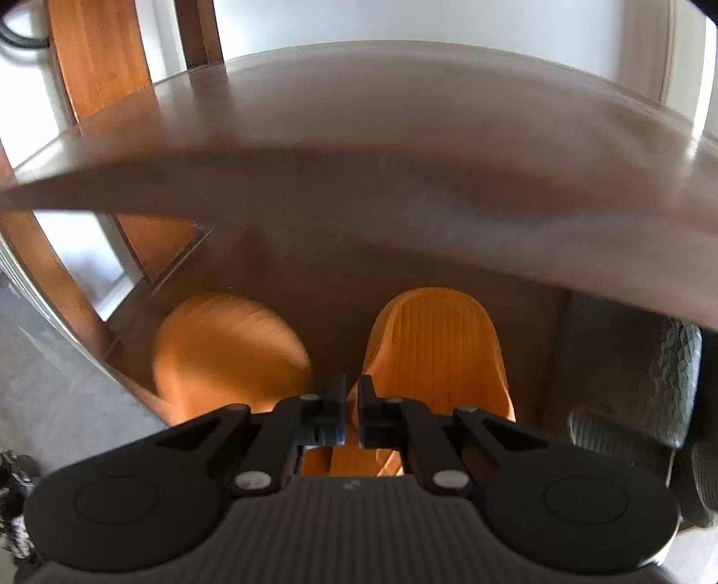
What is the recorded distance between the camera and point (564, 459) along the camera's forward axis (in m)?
0.05

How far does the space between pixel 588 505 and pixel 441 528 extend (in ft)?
0.09

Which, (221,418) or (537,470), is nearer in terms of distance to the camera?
(537,470)

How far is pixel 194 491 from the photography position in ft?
0.16

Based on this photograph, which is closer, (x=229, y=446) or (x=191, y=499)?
(x=191, y=499)

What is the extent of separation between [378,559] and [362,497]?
0.01m

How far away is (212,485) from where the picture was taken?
5.1 centimetres

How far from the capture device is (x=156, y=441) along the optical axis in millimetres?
65

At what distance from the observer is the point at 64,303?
0.752 feet

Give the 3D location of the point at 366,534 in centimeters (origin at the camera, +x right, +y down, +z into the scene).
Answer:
(0.2, 3.4, 4.2)

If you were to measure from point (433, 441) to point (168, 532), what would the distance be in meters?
0.06

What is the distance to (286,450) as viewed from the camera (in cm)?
6.7

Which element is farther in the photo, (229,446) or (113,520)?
(229,446)

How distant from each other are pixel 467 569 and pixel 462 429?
49mm

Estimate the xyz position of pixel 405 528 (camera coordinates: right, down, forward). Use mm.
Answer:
(8, 34, 43)

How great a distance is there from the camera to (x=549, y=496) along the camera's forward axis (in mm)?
45

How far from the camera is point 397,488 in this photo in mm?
53

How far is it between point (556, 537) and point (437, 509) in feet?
0.07

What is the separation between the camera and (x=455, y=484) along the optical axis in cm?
5.3

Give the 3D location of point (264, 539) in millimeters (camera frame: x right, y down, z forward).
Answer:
(-13, 35, 39)
